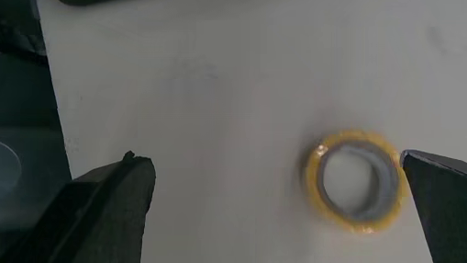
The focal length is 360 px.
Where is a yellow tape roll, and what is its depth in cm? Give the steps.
Location: (372, 141)
Edges: (312, 152), (401, 204)
Apparent size = sqrt((401 - 312)^2 + (204 - 152)^2) = 103 px
True size ≈ 4.7 cm
Depth = focal length * true size / apparent size = 360 * 4.7 / 103 = 16.4 cm
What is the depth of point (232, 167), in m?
0.174
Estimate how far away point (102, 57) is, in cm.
18.9
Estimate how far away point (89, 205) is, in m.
0.066
